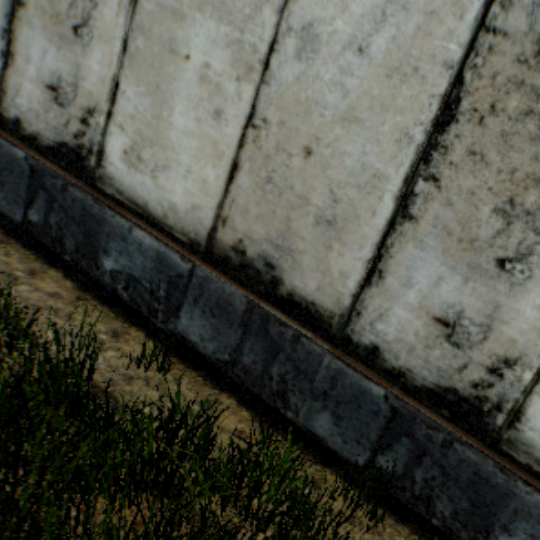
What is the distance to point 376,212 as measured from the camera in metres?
3.67

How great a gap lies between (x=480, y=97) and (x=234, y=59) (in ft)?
5.62

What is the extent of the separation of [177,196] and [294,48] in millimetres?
1364

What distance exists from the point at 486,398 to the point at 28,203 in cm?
419

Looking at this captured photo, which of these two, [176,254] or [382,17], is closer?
[382,17]

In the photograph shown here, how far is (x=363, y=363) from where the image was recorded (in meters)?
3.80

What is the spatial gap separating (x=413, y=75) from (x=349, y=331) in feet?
5.23

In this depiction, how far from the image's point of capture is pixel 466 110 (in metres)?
3.31

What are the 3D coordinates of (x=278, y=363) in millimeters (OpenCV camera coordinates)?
(76, 691, 4153)

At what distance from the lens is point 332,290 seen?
3893 millimetres

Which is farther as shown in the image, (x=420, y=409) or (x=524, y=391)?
(x=420, y=409)

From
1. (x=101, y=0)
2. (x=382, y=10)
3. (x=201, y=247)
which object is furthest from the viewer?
(x=101, y=0)

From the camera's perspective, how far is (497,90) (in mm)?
3205

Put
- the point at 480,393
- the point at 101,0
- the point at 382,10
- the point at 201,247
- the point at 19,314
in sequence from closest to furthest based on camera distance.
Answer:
the point at 480,393, the point at 382,10, the point at 19,314, the point at 201,247, the point at 101,0

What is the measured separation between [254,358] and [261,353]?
0.28 ft

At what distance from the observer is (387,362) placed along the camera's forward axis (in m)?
3.70

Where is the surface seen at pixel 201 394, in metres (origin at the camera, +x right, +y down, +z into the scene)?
(-0.49, 0.96, 4.38)

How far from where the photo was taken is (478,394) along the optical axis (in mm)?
3355

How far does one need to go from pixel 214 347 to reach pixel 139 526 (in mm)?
1630

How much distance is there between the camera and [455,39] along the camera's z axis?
3323 millimetres

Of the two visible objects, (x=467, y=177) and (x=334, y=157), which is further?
(x=334, y=157)

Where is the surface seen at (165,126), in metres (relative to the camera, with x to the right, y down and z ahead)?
(-0.71, -0.99, 4.59)

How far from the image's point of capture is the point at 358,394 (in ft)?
12.5
